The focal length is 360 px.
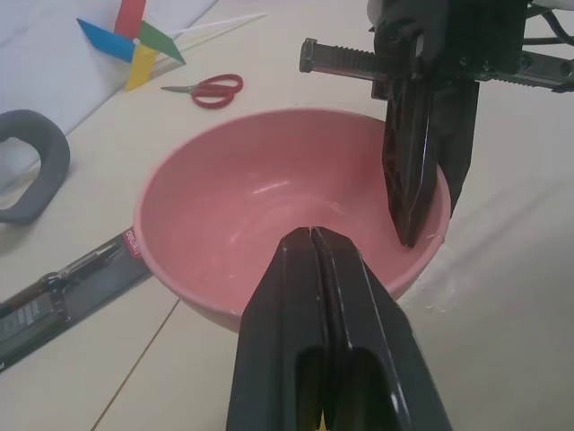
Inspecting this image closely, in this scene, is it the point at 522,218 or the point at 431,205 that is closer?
the point at 431,205

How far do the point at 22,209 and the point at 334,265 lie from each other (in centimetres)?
43.9

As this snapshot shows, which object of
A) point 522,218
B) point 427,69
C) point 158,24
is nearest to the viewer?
point 427,69

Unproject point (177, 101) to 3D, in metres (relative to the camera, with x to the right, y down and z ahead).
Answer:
(-0.169, -0.177, 0.542)

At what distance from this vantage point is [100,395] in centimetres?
26.3

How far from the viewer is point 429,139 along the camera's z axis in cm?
14.4

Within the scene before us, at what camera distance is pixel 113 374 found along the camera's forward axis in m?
0.271

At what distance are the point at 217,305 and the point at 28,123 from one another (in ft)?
1.491

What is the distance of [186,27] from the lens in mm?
658

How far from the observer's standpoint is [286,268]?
7.1 cm

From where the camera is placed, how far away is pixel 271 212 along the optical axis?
7.98 inches

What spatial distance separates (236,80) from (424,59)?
45.8 centimetres

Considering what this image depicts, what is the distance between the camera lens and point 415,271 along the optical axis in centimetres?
11.8

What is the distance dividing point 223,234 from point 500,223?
0.888ft

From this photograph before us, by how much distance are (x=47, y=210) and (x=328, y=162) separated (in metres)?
0.386

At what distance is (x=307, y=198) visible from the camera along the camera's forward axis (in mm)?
208

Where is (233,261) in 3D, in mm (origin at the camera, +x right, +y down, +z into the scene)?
(-27, 23, 183)

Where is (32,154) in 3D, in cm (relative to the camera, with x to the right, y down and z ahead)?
(-36.0, -8.8, 49.5)

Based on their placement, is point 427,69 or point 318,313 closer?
point 318,313

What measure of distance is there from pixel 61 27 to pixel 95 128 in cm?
14.2

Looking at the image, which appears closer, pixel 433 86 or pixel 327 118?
pixel 433 86

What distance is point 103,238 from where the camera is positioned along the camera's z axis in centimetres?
37.7

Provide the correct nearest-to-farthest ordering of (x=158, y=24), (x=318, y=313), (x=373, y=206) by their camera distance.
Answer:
(x=318, y=313) < (x=373, y=206) < (x=158, y=24)
